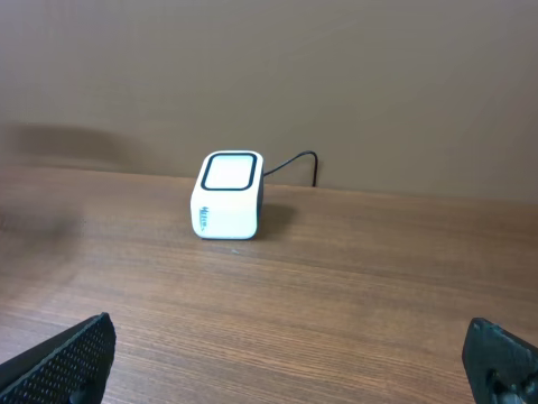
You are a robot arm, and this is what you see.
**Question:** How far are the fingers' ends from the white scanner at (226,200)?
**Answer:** 39.2 cm

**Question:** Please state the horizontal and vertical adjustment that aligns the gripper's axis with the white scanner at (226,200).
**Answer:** left: 8.4 cm; down: 12.6 cm

